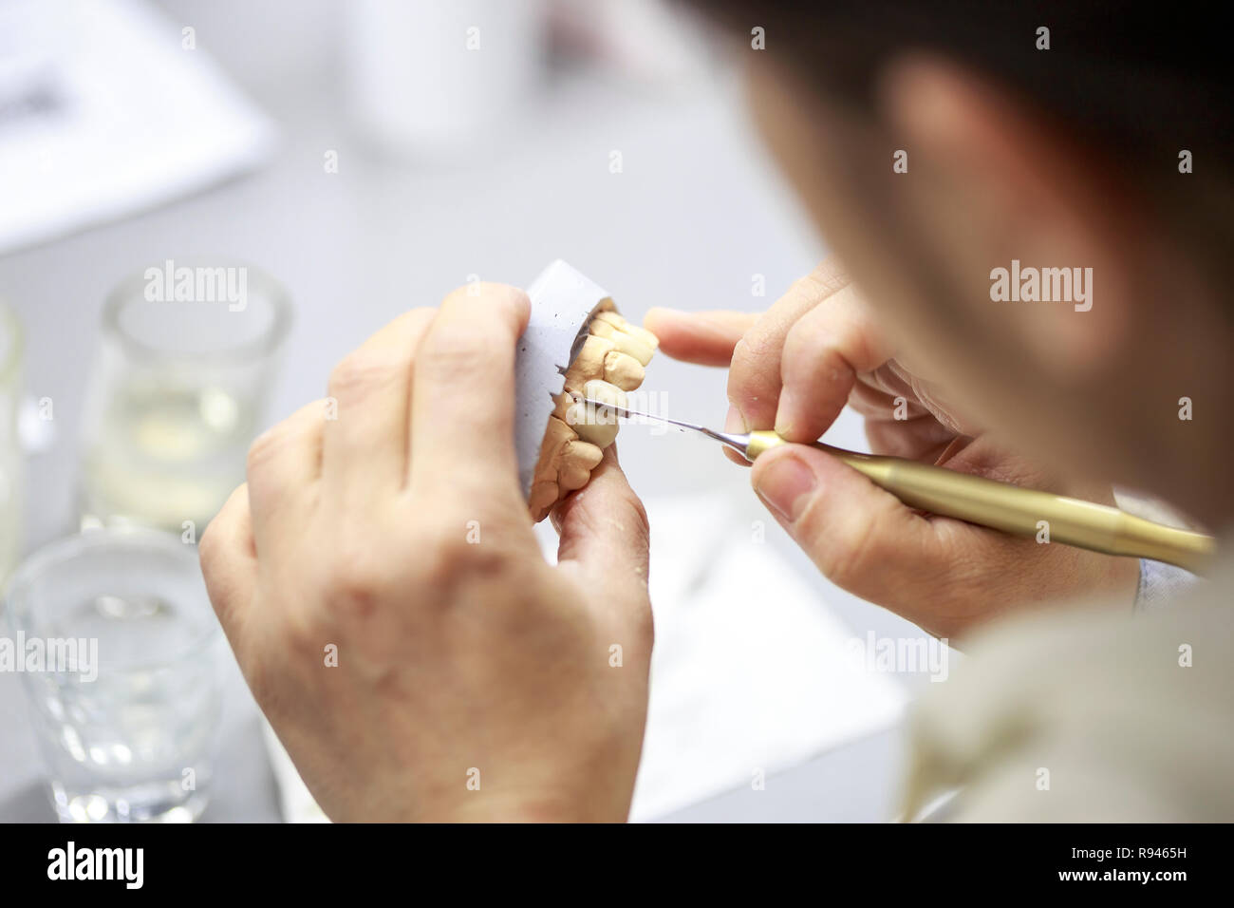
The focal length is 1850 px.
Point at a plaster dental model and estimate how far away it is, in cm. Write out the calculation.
Pixel: (570, 374)
Edge pixels: (543, 518), (588, 280)
Size in the image = sqrt((588 - 543)^2 + (518 - 280)^2) = 242 px
True size ≈ 4.9 cm
Depth = focal length * true size / size in the image = 1850 * 4.9 / 242 = 37.5 cm
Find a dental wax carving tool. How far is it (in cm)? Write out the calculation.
Pixel: (992, 503)
Edge pixels: (592, 404), (1209, 558)
Size in the image = sqrt((1209 - 592)^2 + (558 - 404)^2) = 636 px
True size ≈ 12.3 cm
Depth = focal length * true size / size in the image = 1850 * 12.3 / 636 = 35.8 cm
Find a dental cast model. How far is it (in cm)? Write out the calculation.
Pixel: (581, 420)
Edge pixels: (537, 521), (626, 321)
Size in the image = sqrt((626 - 537)^2 + (521 - 321)^2) = 219 px
True size ≈ 4.5 cm
Depth = focal length * true size / size in the image = 1850 * 4.5 / 219 = 38.0 cm
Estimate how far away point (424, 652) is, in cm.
32.4
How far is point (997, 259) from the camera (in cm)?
27.7
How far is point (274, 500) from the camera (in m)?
0.345
